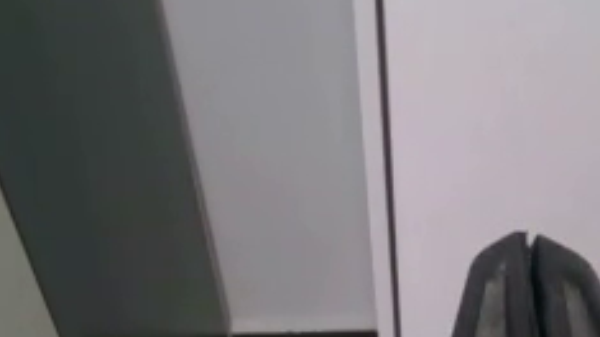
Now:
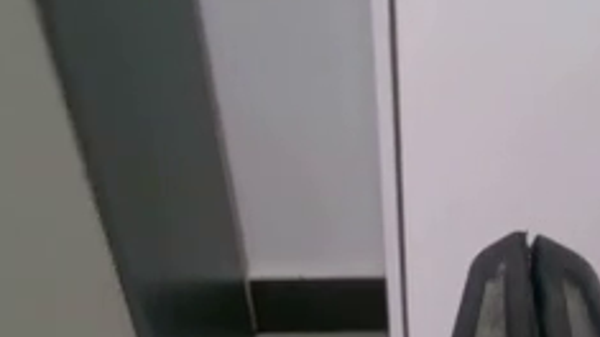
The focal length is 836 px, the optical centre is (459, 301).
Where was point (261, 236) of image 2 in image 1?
[245, 286]
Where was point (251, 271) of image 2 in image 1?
[234, 326]
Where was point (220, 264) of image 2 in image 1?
[196, 318]
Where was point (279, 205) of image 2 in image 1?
[264, 256]
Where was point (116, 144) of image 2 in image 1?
[71, 219]
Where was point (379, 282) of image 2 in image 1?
[370, 333]
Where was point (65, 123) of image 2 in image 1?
[7, 203]
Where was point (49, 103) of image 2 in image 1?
out of view
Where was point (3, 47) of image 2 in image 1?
out of view
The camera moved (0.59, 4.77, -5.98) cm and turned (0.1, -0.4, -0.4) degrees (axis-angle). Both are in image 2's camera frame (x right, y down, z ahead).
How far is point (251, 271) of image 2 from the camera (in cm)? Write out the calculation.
Match in image 1: (234, 326)
Lens distortion: small
Corrected for the turn = (234, 326) rotated by (-0.1, 0.4, 0.4) degrees = (240, 326)
Disparity in y = 326 - 271 = 55 px
Pixels from centre = 326 - 301 = 25 px
Depth = (focal length * move down - pixels from centre * move ahead) / disparity = (836 * 4.77 - 25 * (-5.98)) / 55 = (3987.72 - (-149.5)) / 55 = 4137.22 / 55 = 75.2 cm
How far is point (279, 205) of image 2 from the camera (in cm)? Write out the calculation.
Match in image 1: (264, 256)
Lens distortion: small
Corrected for the turn = (264, 256) rotated by (-0.1, 0.4, 0.4) degrees = (270, 256)
Disparity in y = 256 - 205 = 51 px
Pixels from centre = 256 - 301 = -45 px
Depth = (focal length * move down - pixels from centre * move ahead) / disparity = (836 * 4.77 - (-45) * (-5.98)) / 51 = (3987.72 - 269.1) / 51 = 3718.62 / 51 = 72.9 cm
